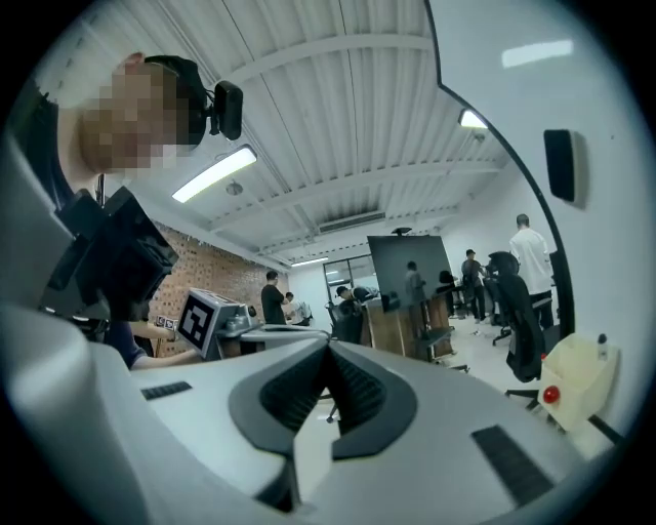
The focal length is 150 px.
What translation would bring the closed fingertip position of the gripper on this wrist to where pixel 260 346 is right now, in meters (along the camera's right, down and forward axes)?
(-0.071, 0.048, 0.055)

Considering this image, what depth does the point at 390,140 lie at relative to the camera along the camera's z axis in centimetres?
166.1

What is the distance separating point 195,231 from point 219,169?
1.684 metres

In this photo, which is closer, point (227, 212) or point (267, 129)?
point (267, 129)

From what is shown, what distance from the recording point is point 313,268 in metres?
4.655

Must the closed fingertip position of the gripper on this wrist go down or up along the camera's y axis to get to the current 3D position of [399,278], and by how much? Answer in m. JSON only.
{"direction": "down", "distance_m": 0.120}

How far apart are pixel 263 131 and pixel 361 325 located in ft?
7.826

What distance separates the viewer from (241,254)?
11.367ft

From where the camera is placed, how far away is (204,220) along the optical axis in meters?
2.495

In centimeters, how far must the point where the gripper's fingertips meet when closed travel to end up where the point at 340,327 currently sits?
137.0

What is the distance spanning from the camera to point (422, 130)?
4.889 ft

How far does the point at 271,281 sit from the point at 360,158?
7.973 feet

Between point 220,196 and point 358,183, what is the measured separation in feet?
7.147

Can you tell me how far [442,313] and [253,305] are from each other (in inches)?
148.01

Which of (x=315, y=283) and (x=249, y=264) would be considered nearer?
(x=249, y=264)

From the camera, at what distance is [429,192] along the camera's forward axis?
2876mm

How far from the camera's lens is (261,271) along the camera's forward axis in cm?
420.9

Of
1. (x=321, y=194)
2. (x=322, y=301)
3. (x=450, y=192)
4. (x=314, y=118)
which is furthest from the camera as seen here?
(x=322, y=301)

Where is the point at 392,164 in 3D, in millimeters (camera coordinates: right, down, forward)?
(1024, -1502, 2093)

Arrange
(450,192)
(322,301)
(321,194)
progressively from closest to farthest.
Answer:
1. (321,194)
2. (450,192)
3. (322,301)

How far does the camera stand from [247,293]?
133.38 inches

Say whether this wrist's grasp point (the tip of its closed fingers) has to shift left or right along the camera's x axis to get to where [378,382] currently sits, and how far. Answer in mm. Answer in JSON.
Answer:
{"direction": "right", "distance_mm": 33}

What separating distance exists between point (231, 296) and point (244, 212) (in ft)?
5.590

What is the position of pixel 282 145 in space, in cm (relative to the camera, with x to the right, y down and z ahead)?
(-52.7, -137.4, 155.7)

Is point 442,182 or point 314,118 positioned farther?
point 442,182

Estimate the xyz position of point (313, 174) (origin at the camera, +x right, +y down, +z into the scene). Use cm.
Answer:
(-20.2, -127.8, 213.2)

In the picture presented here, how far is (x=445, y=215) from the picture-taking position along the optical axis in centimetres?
358.7
